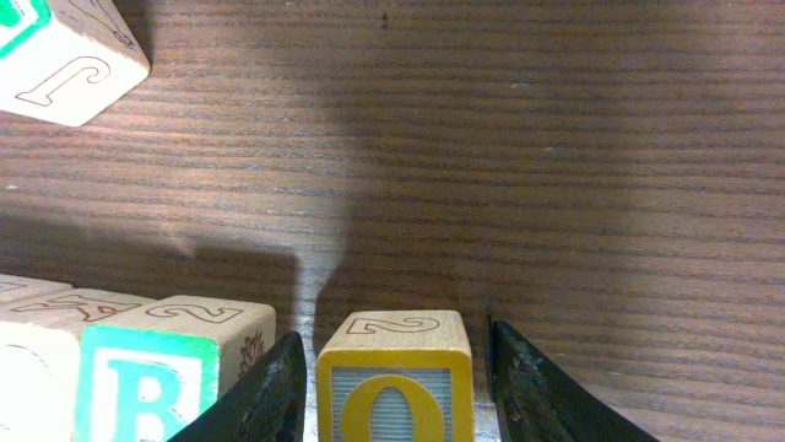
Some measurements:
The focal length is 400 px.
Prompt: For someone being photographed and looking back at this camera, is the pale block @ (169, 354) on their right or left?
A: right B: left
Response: A

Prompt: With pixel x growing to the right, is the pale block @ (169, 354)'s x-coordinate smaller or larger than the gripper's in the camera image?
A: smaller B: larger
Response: A

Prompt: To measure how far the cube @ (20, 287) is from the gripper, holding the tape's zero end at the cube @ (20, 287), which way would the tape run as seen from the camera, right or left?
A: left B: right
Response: B

